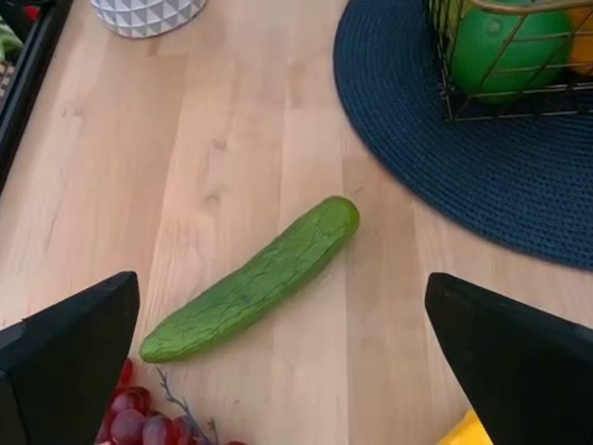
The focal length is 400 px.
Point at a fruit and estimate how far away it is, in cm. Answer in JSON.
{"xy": [484, 29], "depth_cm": 23.3}
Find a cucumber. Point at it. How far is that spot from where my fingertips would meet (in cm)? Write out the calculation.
Where the fingertips would meet: at (282, 296), depth ≈ 11.0 cm
Cucumber: at (279, 271), depth ≈ 24.4 cm
Forward = object depth - fingertip depth = 24.4 - 11.0 = 13.4 cm
Right of the fingertips ≈ 1.1 cm
Down from the fingertips ≈ 0.8 cm
Straight-line distance = √(forward² + right² + down²) = √(13.4² + 1.1² + 0.8²) = 13.5 cm
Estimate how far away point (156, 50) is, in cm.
39.8
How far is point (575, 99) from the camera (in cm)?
28.5
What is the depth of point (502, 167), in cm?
27.6
